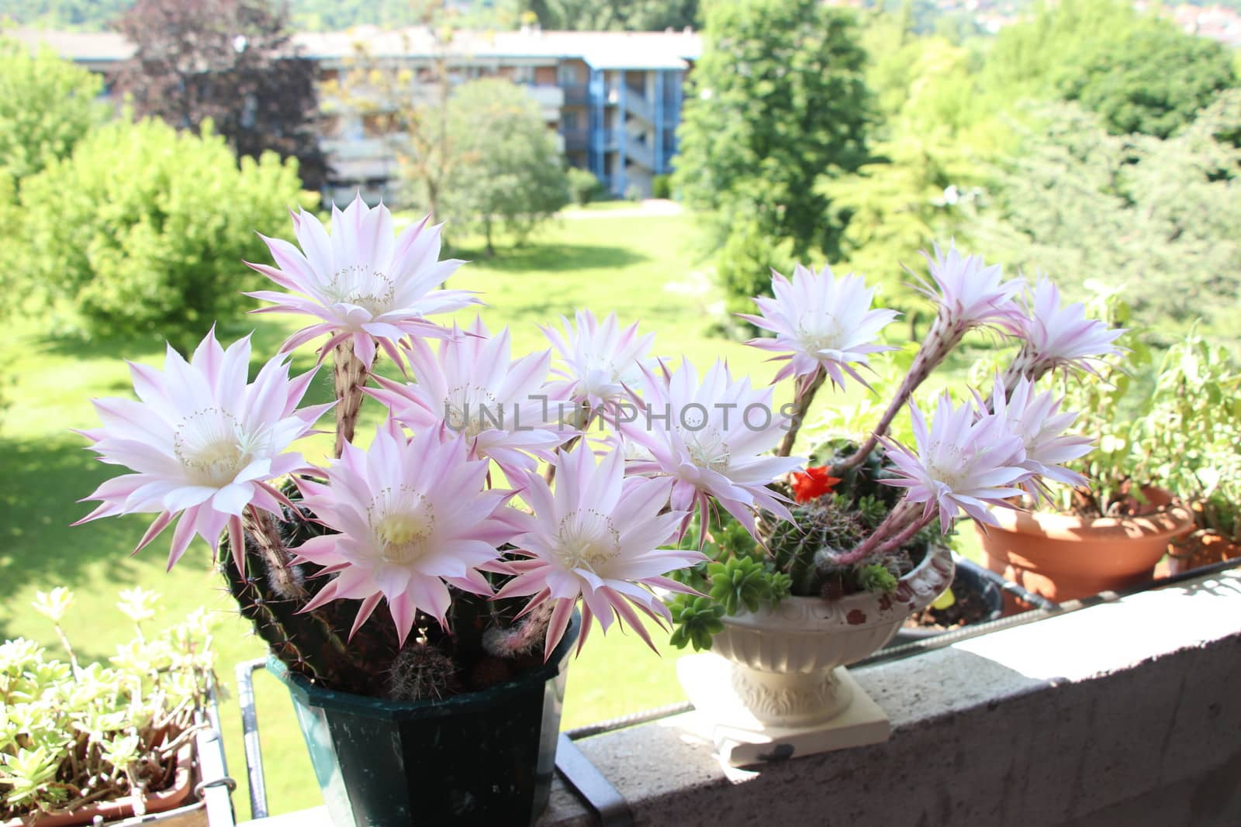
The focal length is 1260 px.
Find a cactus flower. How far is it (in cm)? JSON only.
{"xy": [202, 442], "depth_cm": 69.8}
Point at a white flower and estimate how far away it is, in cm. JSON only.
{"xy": [360, 280], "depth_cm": 71.9}
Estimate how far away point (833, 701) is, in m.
0.851
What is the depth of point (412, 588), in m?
0.698
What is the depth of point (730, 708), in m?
0.847
